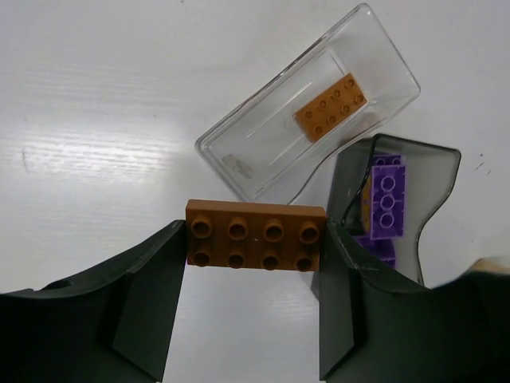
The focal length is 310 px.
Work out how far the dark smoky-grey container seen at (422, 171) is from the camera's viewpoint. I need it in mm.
262 mm
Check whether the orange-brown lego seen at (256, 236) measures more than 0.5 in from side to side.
yes
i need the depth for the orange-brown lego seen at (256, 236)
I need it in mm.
139 mm
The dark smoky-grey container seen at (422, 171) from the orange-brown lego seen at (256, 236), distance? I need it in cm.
19.1 cm
